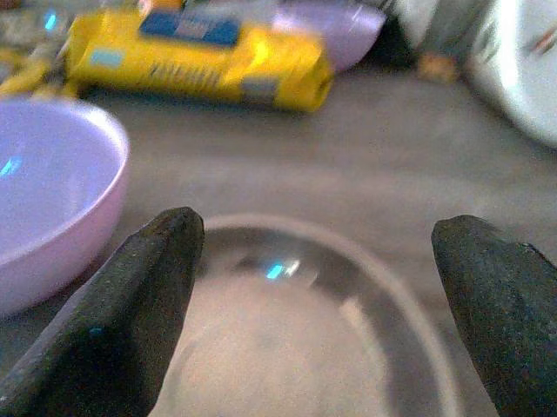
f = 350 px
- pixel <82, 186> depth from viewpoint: 0.207 meters
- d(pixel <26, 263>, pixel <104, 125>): 0.098 meters
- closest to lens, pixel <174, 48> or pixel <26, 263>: pixel <26, 263>
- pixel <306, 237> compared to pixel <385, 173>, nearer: pixel <306, 237>
